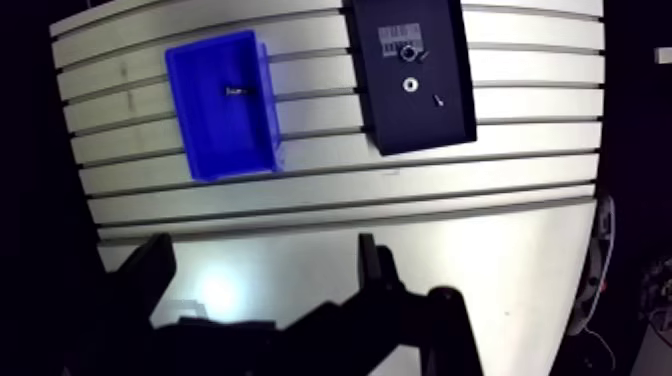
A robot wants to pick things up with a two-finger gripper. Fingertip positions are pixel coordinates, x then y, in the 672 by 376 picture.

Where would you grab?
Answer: [[171, 110], [209, 109]]

